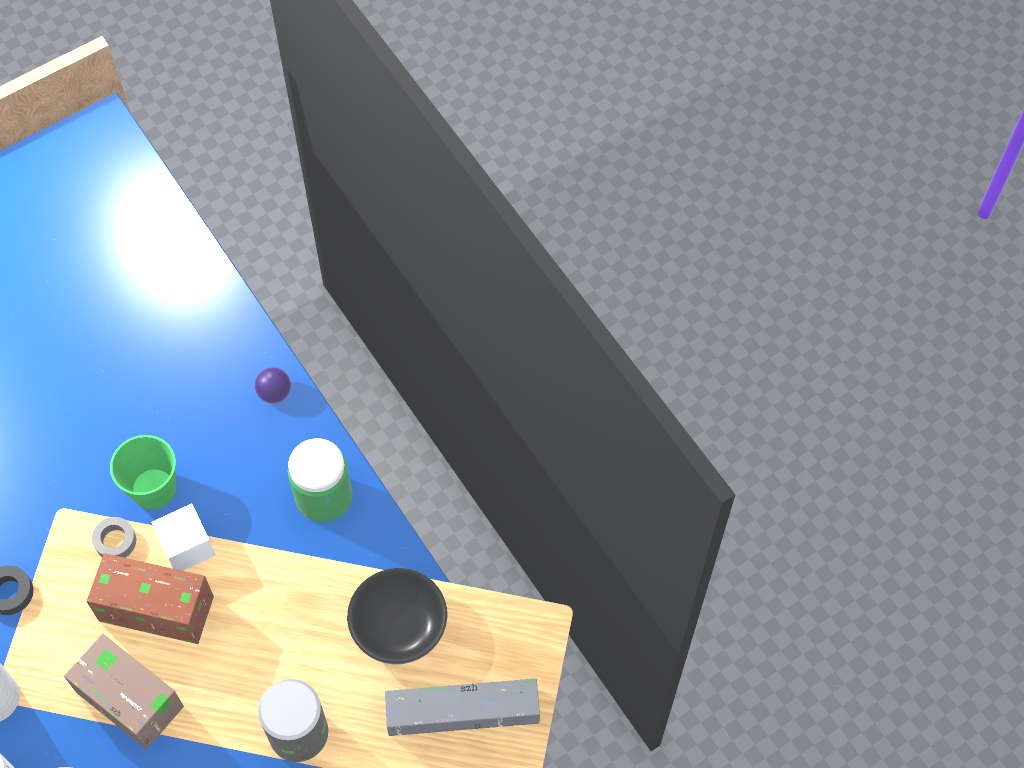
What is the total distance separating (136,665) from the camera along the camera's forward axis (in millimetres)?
2145

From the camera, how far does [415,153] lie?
2415mm

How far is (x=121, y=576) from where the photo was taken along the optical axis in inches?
86.13

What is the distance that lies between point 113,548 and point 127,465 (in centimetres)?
11.0

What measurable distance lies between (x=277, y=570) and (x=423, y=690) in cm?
26.2

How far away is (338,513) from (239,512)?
0.134 meters

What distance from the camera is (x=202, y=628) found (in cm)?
223.2

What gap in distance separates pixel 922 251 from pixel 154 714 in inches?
77.74

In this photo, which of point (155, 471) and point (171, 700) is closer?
point (171, 700)

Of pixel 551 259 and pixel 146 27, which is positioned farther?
pixel 146 27

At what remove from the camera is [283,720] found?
207.3 cm

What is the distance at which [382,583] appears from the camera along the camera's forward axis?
7.369 feet

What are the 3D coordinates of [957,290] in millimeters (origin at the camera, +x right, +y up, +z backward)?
(876, 184, -3461)

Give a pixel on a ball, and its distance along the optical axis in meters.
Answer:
(272, 385), 2.341 meters

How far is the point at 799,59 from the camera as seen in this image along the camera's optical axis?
146.02 inches

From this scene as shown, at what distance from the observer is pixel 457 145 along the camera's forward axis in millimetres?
2270

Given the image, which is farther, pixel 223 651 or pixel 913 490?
pixel 913 490

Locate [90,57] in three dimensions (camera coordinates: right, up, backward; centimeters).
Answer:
(-60.2, 46.6, -251.5)
